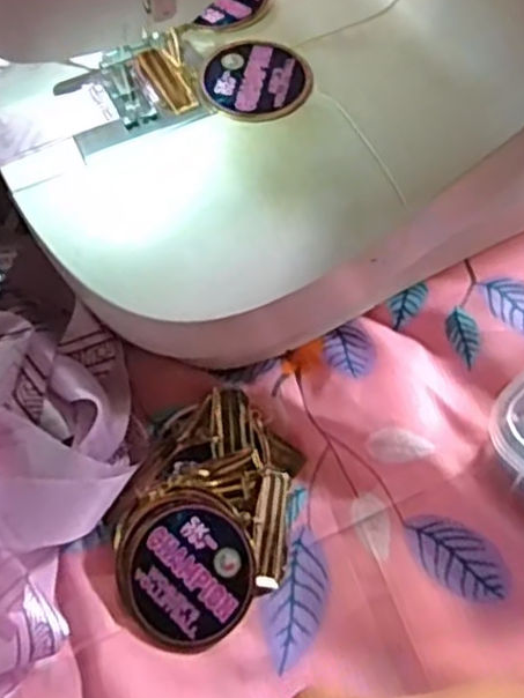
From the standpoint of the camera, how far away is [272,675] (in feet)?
1.06

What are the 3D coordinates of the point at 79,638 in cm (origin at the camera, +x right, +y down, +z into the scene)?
(-7.0, 10.6, 32.9)

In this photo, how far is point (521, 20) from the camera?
313mm

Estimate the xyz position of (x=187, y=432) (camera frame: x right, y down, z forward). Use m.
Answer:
(-0.032, 0.033, 0.355)

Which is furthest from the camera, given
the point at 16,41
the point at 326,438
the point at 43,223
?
the point at 326,438

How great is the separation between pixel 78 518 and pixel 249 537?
0.223 ft

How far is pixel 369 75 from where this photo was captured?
0.35 m

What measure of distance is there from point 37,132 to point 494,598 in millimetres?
267

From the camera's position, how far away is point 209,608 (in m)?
0.33

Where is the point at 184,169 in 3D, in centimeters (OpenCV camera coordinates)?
(-3.3, -7.7, 32.3)

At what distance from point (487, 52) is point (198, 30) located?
13.9cm

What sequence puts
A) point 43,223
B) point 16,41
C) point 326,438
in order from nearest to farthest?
point 16,41
point 43,223
point 326,438

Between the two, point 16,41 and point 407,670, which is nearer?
point 16,41

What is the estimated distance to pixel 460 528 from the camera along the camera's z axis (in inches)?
13.19

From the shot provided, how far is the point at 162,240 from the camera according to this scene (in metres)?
0.31

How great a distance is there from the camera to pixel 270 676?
1.060ft

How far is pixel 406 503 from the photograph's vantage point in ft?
1.11

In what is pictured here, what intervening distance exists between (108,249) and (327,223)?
0.09 metres

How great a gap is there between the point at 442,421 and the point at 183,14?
20.4 cm

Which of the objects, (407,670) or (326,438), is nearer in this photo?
(407,670)

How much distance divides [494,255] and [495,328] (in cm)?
4.5

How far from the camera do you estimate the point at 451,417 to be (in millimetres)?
354
